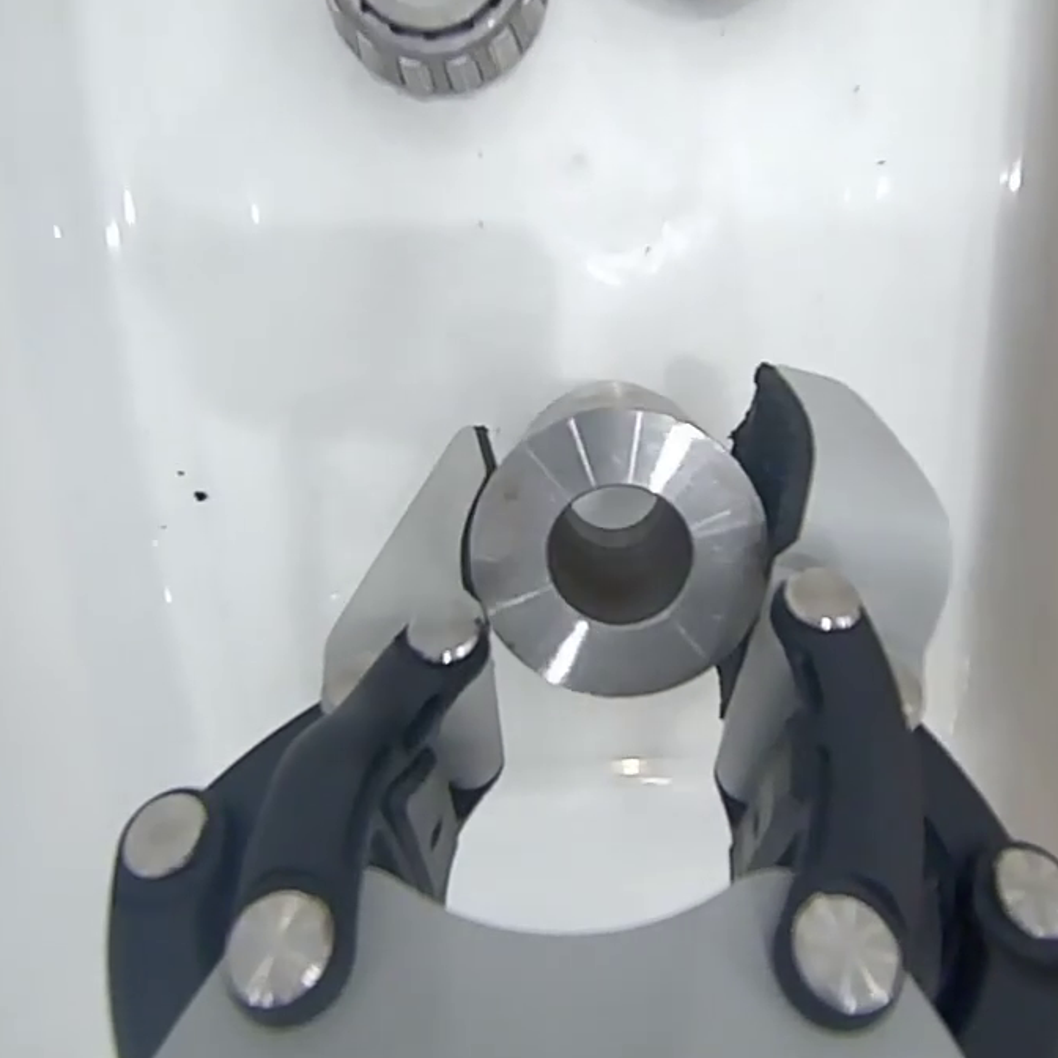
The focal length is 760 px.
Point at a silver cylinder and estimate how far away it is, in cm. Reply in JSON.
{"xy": [632, 600], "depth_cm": 10.4}
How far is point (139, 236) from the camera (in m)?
0.136
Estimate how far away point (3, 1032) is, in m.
0.182
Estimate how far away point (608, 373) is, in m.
0.146
